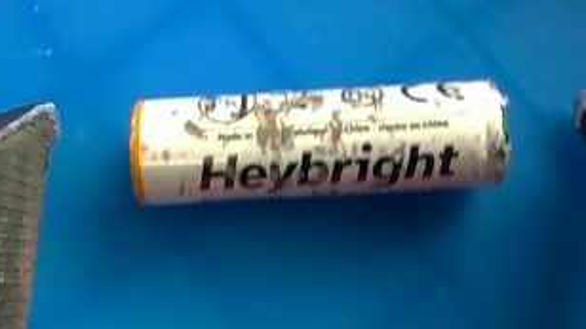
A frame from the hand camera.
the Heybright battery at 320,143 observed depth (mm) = 90
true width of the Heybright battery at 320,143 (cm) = 1.3
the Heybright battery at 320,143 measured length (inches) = 1.8
